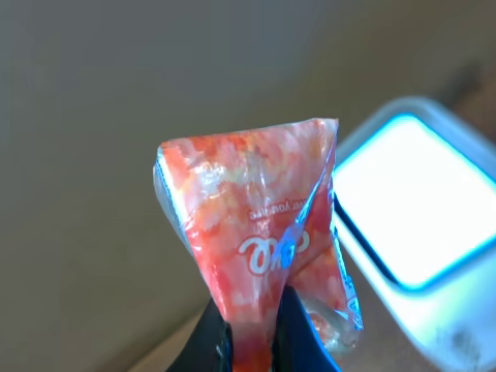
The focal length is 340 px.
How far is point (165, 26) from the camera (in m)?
0.216
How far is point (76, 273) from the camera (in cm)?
32.2
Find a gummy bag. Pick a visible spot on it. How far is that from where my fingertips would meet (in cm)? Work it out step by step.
Where the fingertips would meet: at (257, 305), depth ≈ 9.5 cm
Gummy bag: at (244, 181), depth ≈ 8.3 cm
Ahead = object depth − fingertip depth = 8.3 − 9.5 = -1.2 cm
Right of the fingertips ≈ -0.3 cm
Down from the fingertips ≈ -3.5 cm
Distance = √(ahead² + right² + down²) = √((-1.2)² + (-0.3)² + (-3.5)²) = 3.7 cm
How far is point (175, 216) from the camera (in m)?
0.080
